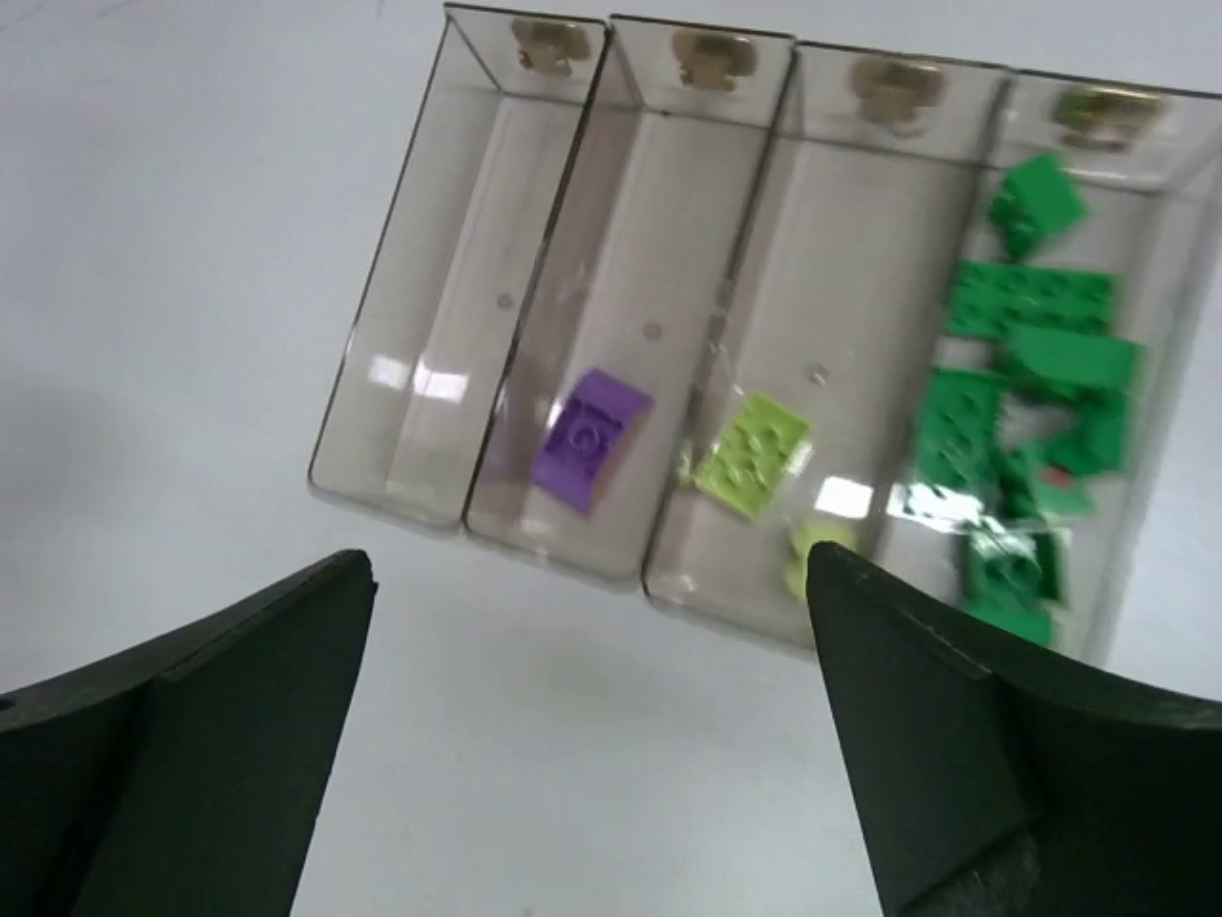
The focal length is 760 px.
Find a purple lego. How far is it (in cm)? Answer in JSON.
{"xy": [600, 411], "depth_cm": 33.9}
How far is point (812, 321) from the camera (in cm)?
34.3
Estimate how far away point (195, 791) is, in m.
0.09
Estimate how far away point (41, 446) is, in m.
0.44
